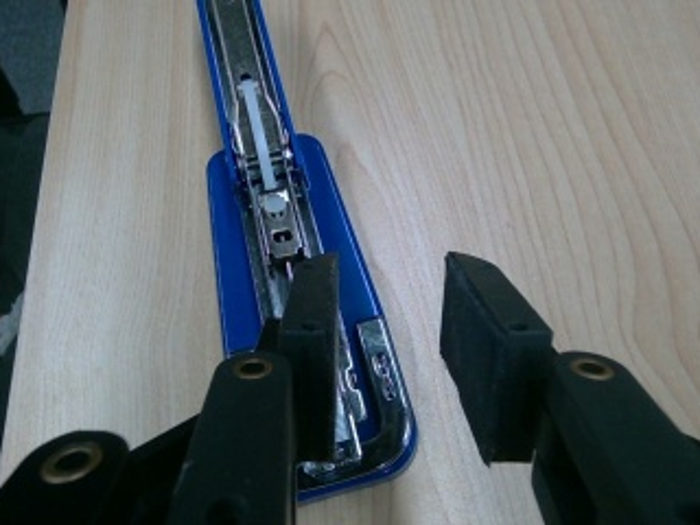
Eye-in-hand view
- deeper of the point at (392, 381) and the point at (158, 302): the point at (158, 302)
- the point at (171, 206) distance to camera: 7.6 in
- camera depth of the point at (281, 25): 9.2 in
